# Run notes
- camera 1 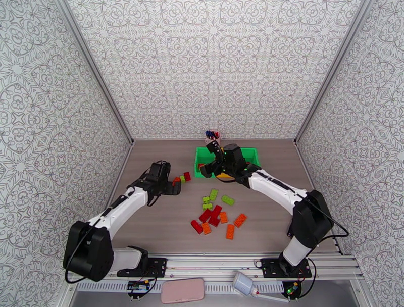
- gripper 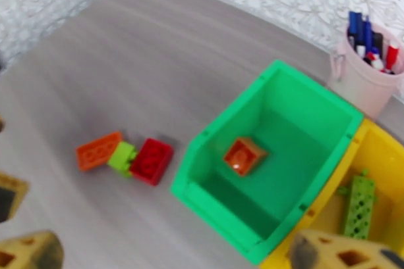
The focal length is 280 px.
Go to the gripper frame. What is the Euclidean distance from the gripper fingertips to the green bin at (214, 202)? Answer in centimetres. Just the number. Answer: 16.8
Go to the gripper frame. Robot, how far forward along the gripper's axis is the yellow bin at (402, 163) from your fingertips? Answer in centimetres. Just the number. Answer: 10.5
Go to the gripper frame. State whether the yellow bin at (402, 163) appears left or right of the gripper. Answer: right
